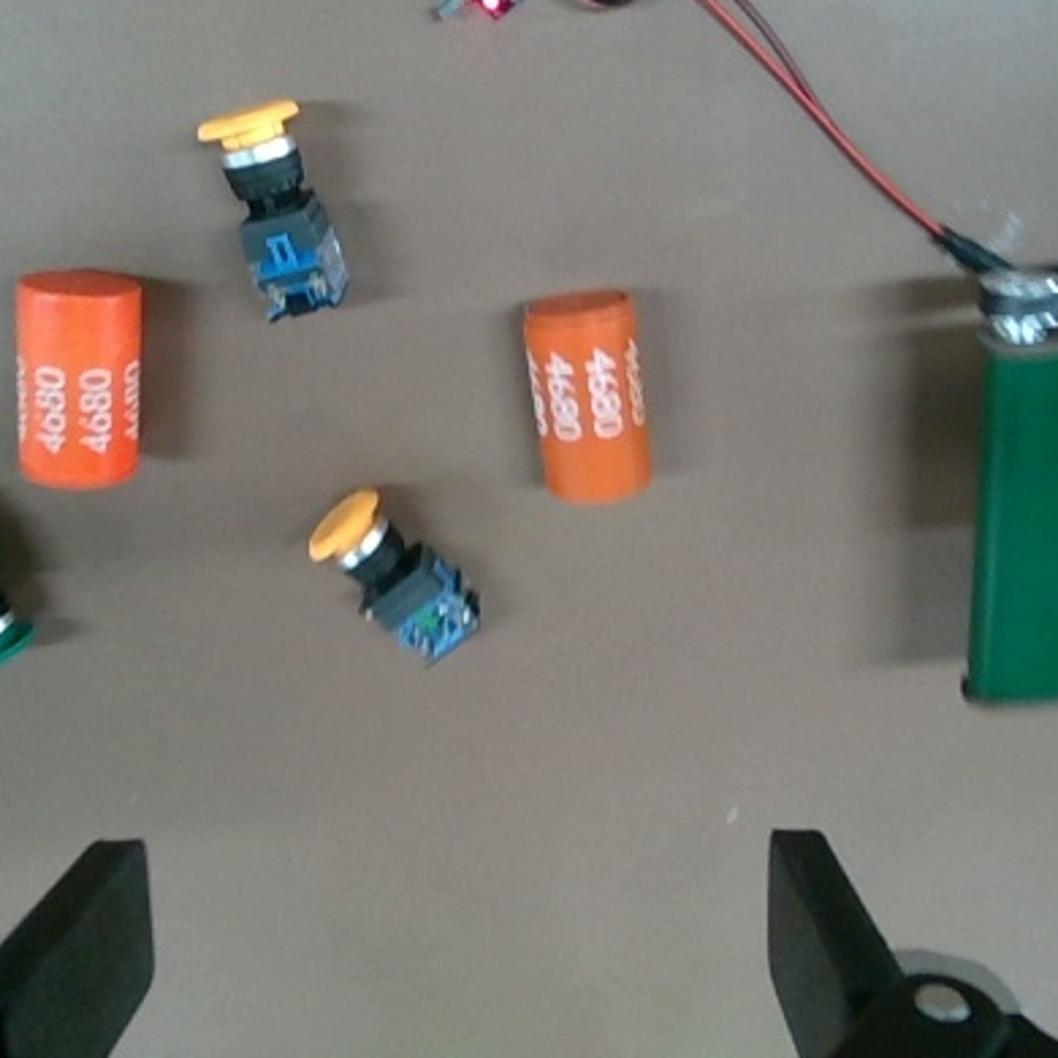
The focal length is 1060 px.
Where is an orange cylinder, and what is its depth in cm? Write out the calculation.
Position in the image: (80, 316)
Opposite edges: (78, 269), (78, 486)
Size in pixels = 486 - 269 = 217 px
Real size ≈ 8.7 cm
Depth = focal length × real size / size in pixels = 1060 × 8.7 / 217 = 42.5 cm
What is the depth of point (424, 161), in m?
0.423
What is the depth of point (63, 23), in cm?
40.2
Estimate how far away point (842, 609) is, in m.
0.496
